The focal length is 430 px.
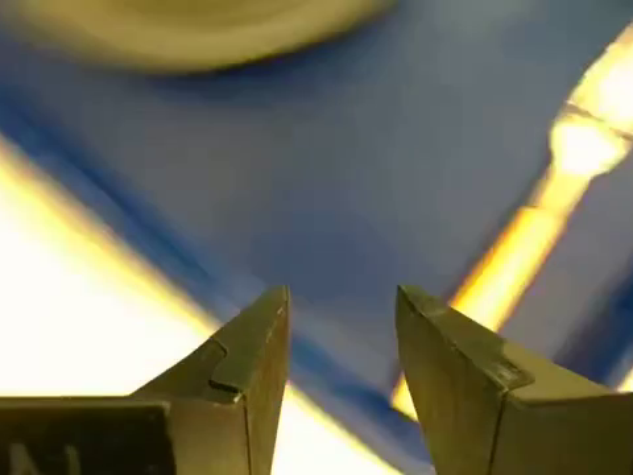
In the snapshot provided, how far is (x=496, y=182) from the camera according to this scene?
207 millimetres

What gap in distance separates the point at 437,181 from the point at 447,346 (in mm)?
144

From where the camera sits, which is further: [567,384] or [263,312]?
[263,312]

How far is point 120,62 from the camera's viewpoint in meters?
0.213

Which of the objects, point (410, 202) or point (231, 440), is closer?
point (231, 440)

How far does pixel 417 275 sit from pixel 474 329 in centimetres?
13.0

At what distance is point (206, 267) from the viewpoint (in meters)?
0.218

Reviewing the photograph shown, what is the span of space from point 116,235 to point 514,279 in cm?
20.1

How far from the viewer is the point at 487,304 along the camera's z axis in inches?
8.19

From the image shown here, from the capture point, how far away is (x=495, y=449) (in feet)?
0.208

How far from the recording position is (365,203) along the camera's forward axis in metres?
0.211

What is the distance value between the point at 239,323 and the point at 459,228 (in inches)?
6.07

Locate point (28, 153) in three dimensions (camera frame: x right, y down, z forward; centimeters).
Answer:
(-15.2, -4.4, 22.2)

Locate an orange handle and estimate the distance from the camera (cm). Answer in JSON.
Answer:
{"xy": [558, 198], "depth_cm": 20.5}

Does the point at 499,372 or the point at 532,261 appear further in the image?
the point at 532,261

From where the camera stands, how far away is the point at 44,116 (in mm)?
221

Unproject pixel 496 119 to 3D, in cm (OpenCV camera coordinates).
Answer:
(8.7, -5.7, 20.6)

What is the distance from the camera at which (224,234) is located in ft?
0.709
